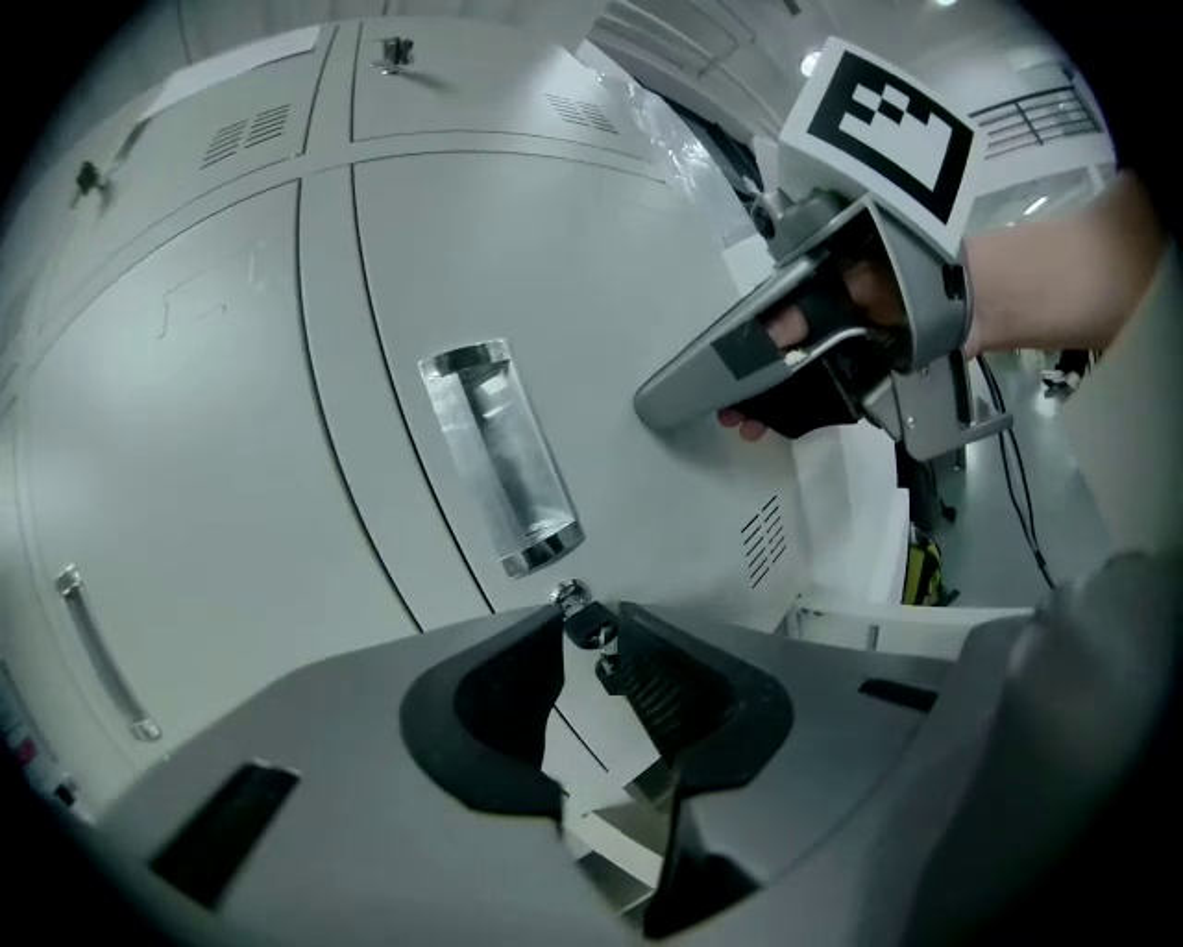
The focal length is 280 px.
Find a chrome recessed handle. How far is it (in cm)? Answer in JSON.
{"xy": [496, 455], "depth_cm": 12.4}
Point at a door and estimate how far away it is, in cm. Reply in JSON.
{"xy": [610, 276], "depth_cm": 16.0}
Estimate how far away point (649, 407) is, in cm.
14.3
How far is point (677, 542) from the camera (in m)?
0.171
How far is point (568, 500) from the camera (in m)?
0.139
